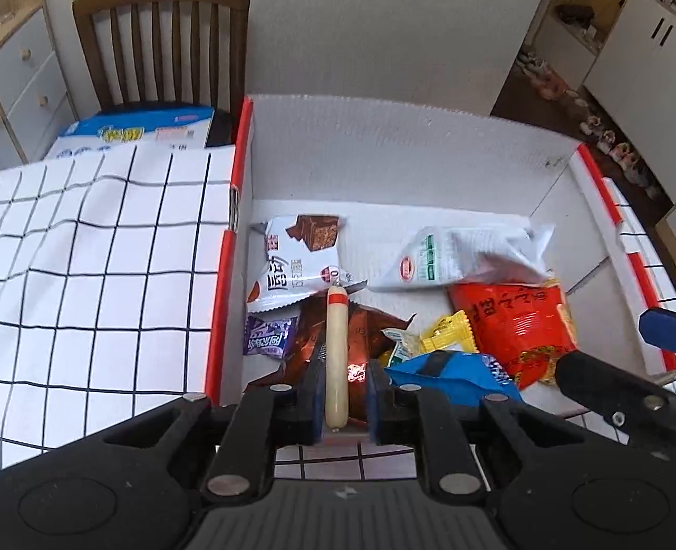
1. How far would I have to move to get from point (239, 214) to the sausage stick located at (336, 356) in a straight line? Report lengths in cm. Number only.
10.3
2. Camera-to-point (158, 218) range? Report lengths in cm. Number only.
31.2
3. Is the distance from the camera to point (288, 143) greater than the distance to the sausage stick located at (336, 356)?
yes
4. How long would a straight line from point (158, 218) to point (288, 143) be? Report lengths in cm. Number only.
13.1
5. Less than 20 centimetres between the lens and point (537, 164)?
no
